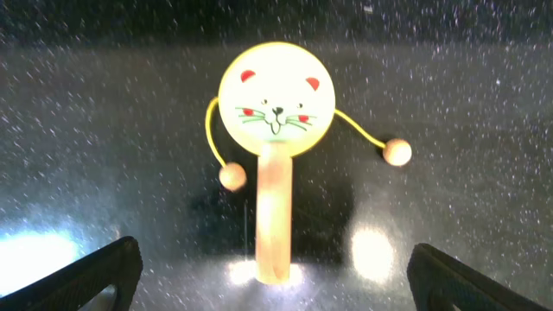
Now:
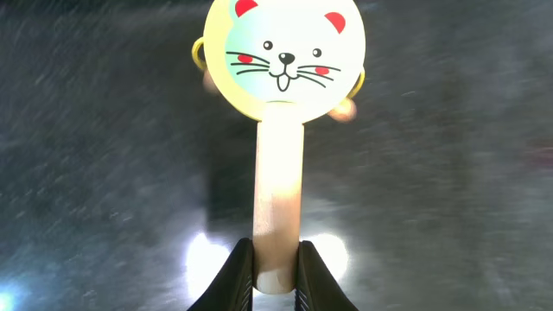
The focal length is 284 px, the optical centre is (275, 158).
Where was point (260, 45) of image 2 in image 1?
moved
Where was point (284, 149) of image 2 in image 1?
moved
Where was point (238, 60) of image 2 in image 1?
moved
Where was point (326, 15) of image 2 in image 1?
moved
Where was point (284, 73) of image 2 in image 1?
moved
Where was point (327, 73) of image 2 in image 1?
moved
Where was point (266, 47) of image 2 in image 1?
moved
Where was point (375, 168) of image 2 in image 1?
out of view
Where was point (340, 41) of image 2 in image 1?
moved
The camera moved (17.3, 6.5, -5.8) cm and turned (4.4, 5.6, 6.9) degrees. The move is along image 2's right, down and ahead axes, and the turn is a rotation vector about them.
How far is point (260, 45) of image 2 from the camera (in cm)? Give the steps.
Match in image 1: it moved, so can't triangulate
Depth by eye ≈ 8.2 cm
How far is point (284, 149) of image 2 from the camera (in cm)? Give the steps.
Match in image 1: it moved, so can't triangulate
Depth by eye ≈ 8.5 cm
